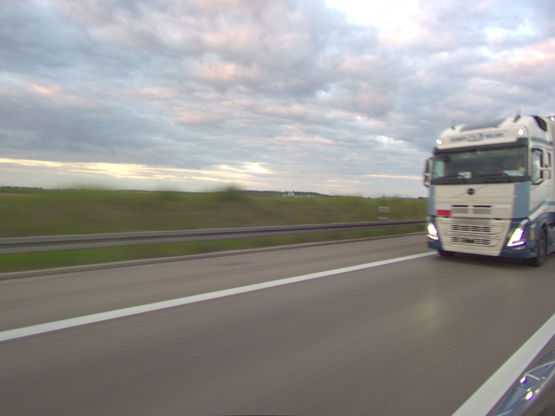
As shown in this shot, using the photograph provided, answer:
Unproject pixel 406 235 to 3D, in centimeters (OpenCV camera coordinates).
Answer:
(607, 127, 1668)

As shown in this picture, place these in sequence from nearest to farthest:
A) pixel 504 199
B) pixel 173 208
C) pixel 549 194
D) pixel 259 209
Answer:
1. pixel 504 199
2. pixel 549 194
3. pixel 173 208
4. pixel 259 209

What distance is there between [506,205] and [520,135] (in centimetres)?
169

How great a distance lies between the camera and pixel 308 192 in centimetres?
1759

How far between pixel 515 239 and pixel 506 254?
0.41 metres

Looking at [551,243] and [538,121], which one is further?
[551,243]

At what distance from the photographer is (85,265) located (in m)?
7.23

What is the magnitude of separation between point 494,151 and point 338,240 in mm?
5885

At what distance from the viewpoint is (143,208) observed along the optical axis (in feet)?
36.7

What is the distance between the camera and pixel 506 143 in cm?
884

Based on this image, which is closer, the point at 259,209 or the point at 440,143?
the point at 440,143

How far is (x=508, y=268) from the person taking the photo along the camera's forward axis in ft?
28.3

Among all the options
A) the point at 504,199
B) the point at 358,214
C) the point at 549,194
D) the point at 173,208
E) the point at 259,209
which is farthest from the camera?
the point at 358,214

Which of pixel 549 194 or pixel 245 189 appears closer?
pixel 549 194

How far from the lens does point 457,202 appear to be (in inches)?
378

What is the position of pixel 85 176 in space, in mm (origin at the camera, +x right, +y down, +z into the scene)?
(-5913, -944, 10308)

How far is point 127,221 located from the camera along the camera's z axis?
10.2 meters

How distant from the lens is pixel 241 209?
45.4 feet

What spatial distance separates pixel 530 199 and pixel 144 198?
1099cm

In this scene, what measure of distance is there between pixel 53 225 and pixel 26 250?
2653mm

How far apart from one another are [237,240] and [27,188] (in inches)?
257

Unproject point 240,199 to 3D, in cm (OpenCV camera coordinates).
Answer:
(-159, -33, 1449)

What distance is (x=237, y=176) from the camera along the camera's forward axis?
14124 millimetres
